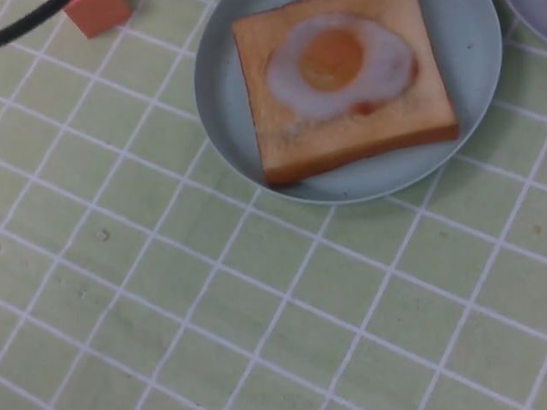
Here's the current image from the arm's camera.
What distance is point x=220, y=226 from the camera at?
a. 0.252 meters
b. 0.475 meters
b. 0.475 meters

Point x=129, y=256 is how far from the camera?
a. 0.483 meters
b. 0.302 meters
a. 0.483 meters

Point x=356, y=259: more than 0.23 meters from the lens or not?
a. No
b. Yes
b. Yes

